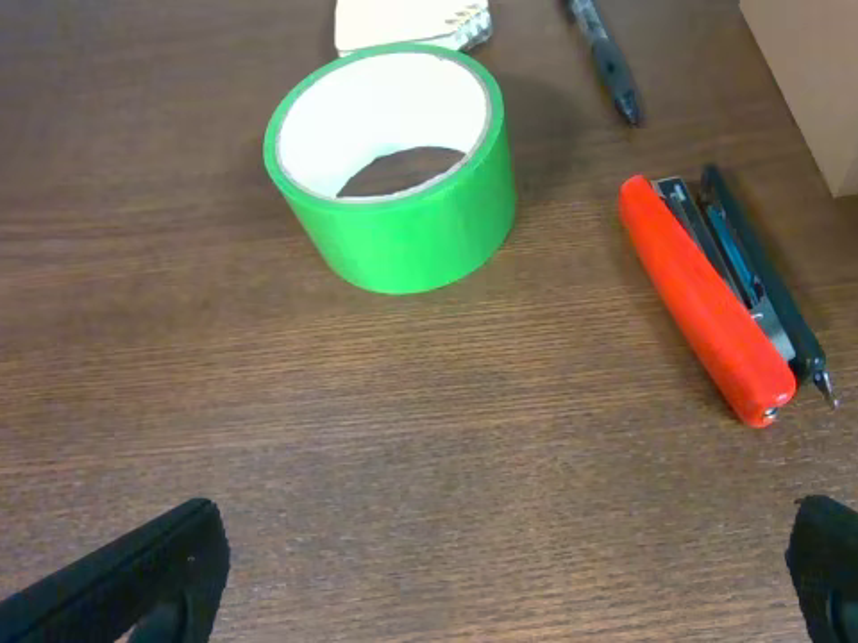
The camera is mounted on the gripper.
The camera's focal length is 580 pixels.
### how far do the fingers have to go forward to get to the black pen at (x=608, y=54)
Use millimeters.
242mm

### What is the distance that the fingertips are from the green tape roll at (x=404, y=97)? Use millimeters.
205mm

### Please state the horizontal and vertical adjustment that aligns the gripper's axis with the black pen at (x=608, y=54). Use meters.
0.045m to the right and 0.066m up

